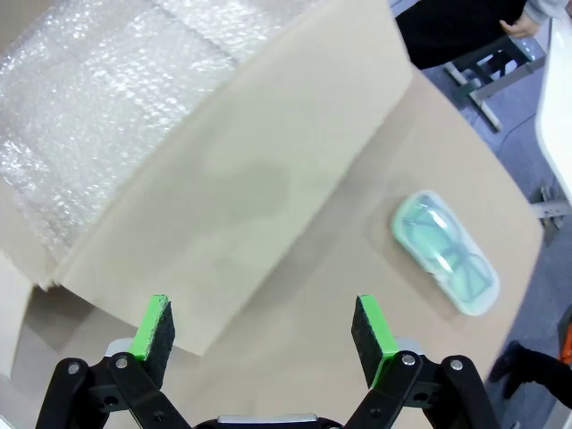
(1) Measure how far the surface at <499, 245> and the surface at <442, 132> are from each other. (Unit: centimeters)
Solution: about 16.6 centimeters
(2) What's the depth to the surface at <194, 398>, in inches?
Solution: about 9.8 inches
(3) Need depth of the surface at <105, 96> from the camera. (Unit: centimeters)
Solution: about 24.0 centimeters
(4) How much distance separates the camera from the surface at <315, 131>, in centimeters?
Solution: about 23.4 centimeters
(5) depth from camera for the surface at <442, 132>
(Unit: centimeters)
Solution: about 34.5 centimeters
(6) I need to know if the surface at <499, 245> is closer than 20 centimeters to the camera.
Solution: no
